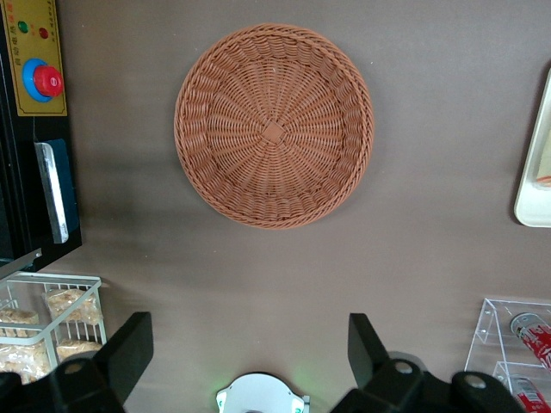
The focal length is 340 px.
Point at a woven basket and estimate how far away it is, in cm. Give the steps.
Location: (274, 116)
Opposite edges: (274, 24), (274, 228)
Span in pixels = 228 - 24 = 204 px
True span ≈ 29.0 cm
Depth = focal length * true span / span in pixels = 340 * 29.0 / 204 = 48.3 cm
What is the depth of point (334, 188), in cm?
51.8
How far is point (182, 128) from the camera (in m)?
0.500
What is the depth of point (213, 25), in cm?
49.8
